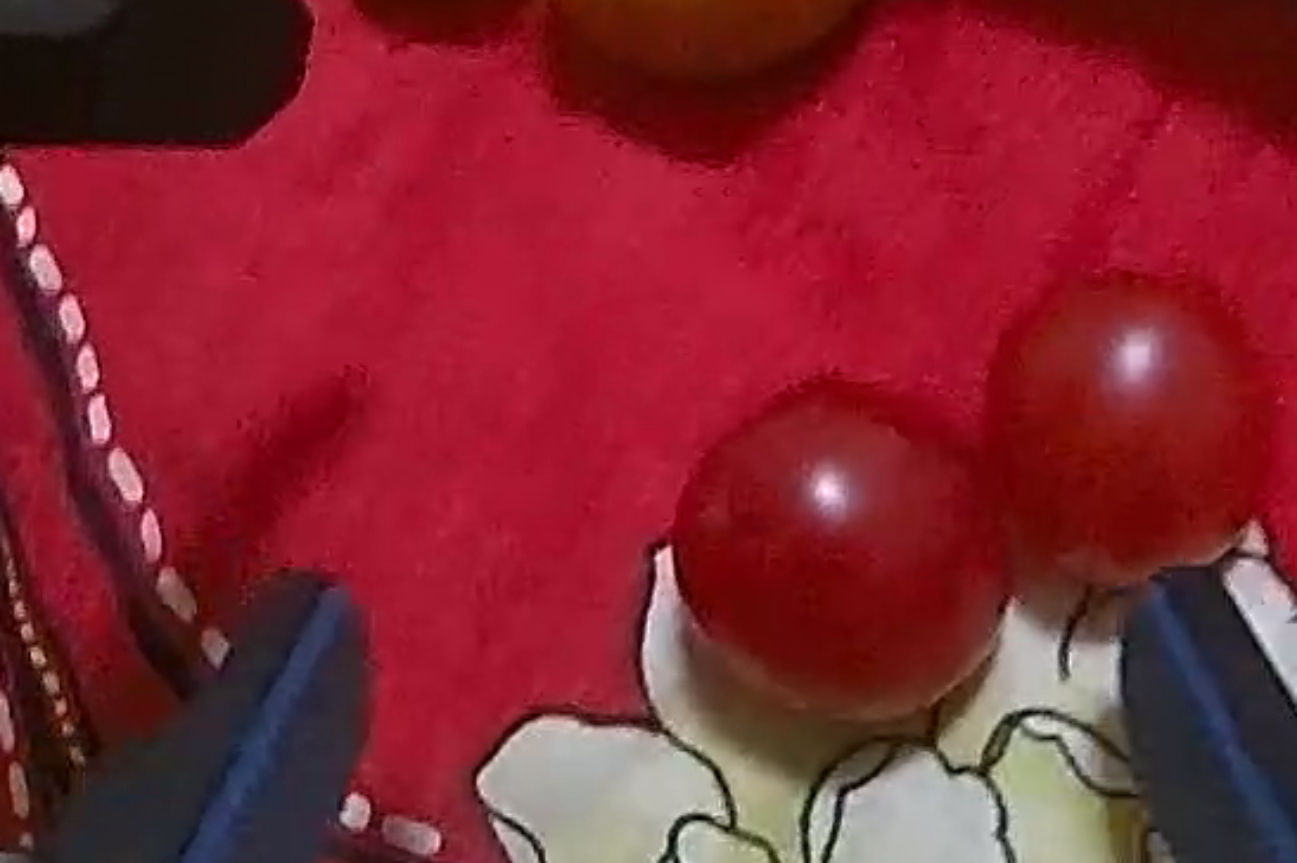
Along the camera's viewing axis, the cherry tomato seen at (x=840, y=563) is 5 in out.
